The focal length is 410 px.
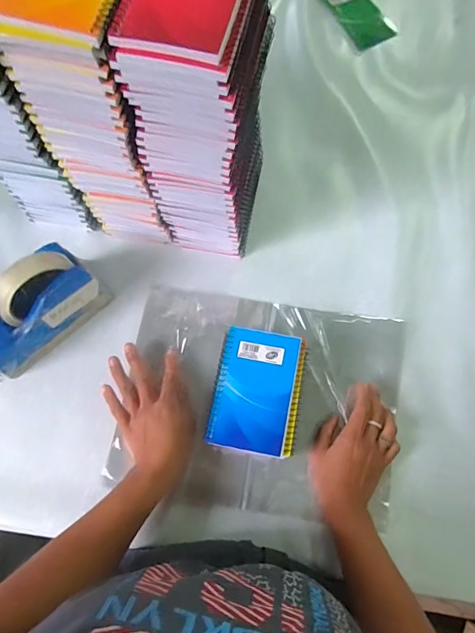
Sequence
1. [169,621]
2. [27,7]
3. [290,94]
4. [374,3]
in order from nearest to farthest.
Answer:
[169,621] < [27,7] < [290,94] < [374,3]

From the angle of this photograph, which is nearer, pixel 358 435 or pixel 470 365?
pixel 358 435

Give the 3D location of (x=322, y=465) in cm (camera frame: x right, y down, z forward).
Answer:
(9.2, 16.3, 43.3)

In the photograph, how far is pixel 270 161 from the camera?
0.589 m

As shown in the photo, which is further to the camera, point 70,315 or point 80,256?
point 80,256

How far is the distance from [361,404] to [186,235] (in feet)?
0.995

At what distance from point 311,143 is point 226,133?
287 millimetres

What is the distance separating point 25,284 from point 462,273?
0.528 meters

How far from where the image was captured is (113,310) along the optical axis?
0.539m

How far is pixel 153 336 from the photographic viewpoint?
52.3 centimetres

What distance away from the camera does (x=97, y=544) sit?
1.223ft

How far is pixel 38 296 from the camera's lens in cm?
47.3

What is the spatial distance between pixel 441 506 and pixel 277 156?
0.493 m

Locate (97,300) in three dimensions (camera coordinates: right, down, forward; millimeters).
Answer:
(-176, -18, 528)

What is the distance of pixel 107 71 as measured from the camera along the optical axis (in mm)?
332

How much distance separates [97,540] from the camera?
374 mm

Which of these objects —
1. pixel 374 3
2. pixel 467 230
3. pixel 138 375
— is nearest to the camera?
pixel 138 375

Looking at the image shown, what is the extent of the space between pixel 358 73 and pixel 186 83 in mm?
447

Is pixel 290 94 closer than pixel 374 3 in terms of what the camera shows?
Yes

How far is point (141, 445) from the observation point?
44.2 centimetres

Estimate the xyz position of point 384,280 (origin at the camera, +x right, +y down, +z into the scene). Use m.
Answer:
(0.193, -0.044, 0.539)

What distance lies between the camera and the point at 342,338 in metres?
0.514

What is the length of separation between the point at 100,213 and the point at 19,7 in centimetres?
22.6
